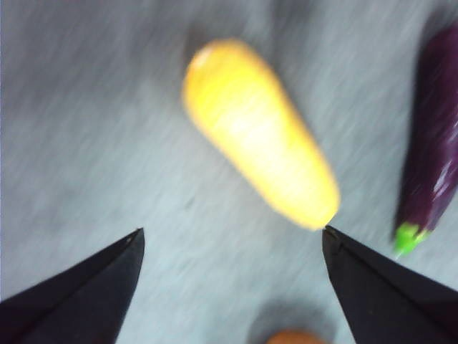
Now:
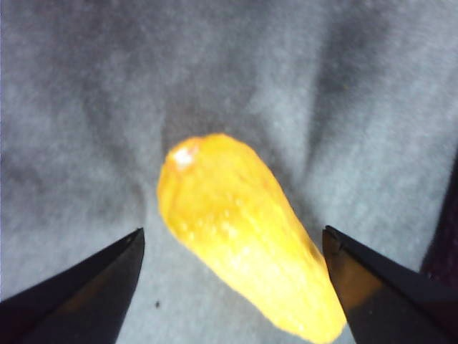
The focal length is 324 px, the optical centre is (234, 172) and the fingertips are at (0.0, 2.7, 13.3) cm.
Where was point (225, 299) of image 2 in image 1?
[241, 202]
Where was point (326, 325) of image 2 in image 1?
[321, 202]
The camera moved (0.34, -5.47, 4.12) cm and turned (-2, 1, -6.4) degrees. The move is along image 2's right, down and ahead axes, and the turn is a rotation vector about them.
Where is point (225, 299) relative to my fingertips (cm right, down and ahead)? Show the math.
Same point in image 1: (241, 202)
Lens distortion: small
Corrected for the turn = (241, 202) rotated by (2, -1, 6.4) degrees = (233, 191)
Disparity in y = 191 - 299 = -108 px
Pixels from centre = 191 - 172 = 19 px
Depth = (focal length * move down - pixels from centre * move ahead) / disparity = (324 * (-5.47) - 19 * 4.12) / (-108) = (-1772.28 - 78.28) / (-108) = -1850.56 / (-108) = 17.1 cm
Right of the camera = (x - centre x) * depth / focal length = (225 - 234) * 17.1 / 324 = -0.5 cm
Down from the camera = (y - centre y) * depth / focal length = (299 - 172) * 17.1 / 324 = 6.7 cm
Offset = (right, down, depth) - fingertips = (-0.5, 6.7, 17.1) - (0.0, 2.7, 13.3) = (-0.5, 4.0, 3.8) cm
Between the fingers? no
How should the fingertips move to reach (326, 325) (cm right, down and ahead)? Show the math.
Same point in image 1: (321, 202)
Lens distortion: small
Corrected for the turn = (321, 202) rotated by (2, -1, 6.4) degrees = (311, 200)
Disparity in y = 200 - 325 = -125 px
Pixels from centre = 200 - 172 = 28 px
Depth = (focal length * move down - pixels from centre * move ahead) / disparity = (324 * (-5.47) - 28 * 4.12) / (-125) = (-1772.28 - 115.36) / (-125) = -1887.64 / (-125) = 15.1 cm
Right of the camera = (x - centre x) * depth / focal length = (326 - 234) * 15.1 / 324 = 4.3 cm
Down from the camera = (y - centre y) * depth / focal length = (325 - 172) * 15.1 / 324 = 7.1 cm
Offset = (right, down, depth) - fingertips = (4.3, 7.1, 15.1) - (0.0, 2.7, 13.3) = (4.3, 4.4, 1.8) cm
Between the fingers? no
